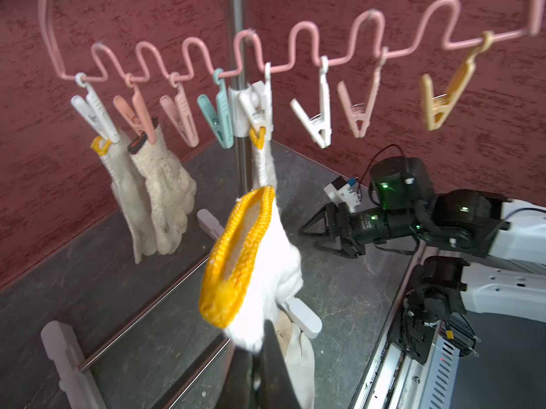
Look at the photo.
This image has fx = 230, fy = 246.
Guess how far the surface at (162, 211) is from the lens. approx. 34.8 cm
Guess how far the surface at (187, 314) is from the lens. approx. 49.1 cm
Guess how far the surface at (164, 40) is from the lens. approx. 56.0 cm
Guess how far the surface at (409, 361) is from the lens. approx. 47.2 cm
